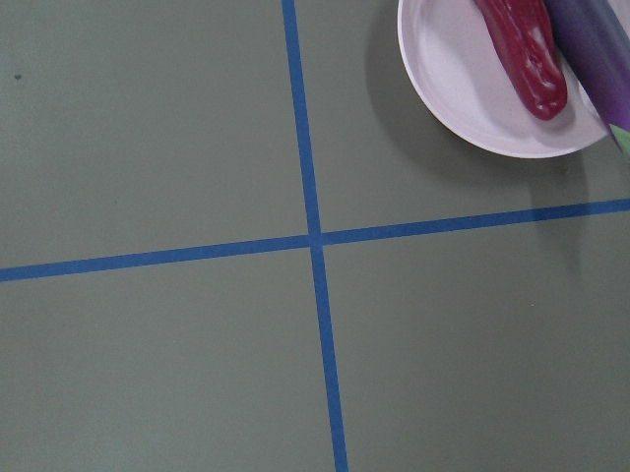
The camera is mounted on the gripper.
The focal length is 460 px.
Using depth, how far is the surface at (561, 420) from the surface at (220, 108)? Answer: 14.6 in
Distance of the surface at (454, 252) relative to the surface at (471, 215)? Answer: 1.3 in
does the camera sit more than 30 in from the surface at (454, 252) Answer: No
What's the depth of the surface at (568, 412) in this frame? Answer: 14.5 in
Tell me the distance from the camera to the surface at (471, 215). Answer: 14.4 in
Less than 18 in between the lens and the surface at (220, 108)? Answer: Yes
